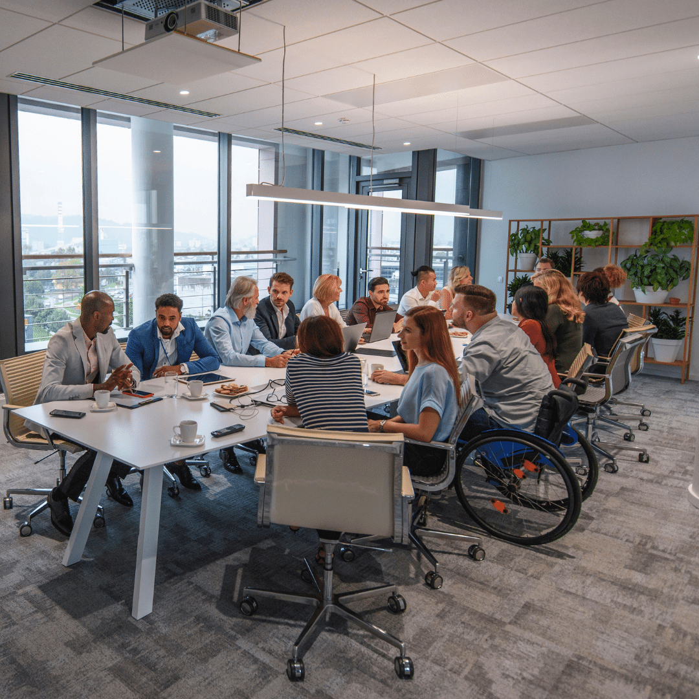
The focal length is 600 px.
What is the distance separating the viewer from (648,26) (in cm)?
332

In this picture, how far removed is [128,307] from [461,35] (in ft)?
13.9

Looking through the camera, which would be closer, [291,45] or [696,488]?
[696,488]

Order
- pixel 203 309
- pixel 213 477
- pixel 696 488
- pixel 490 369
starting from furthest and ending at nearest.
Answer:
pixel 203 309 > pixel 213 477 > pixel 490 369 > pixel 696 488

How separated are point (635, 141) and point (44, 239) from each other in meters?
6.52

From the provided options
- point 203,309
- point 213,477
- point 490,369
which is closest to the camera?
point 490,369

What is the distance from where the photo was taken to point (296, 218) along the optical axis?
7711 millimetres

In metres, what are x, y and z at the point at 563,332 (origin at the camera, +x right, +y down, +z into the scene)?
(1.57, -0.12, 4.37)

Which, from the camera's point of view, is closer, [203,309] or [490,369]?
[490,369]

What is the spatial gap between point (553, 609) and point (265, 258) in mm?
5676

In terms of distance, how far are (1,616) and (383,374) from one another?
2.22 m

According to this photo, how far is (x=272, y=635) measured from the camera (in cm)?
234

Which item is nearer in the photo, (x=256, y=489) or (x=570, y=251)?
(x=256, y=489)

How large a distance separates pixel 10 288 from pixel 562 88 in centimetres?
490

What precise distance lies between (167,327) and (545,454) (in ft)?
7.73

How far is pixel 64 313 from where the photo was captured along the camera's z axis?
571 cm

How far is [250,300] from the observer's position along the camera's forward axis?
4250 mm

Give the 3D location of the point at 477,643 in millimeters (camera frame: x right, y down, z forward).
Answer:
(502, 1146, 2326)

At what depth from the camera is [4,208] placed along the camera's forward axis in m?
5.12

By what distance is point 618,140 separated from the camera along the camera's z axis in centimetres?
691

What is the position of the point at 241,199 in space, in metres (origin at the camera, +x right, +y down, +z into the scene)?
(-1.27, -1.77, 6.99)

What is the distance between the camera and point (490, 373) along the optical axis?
329cm

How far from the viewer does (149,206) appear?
617 cm
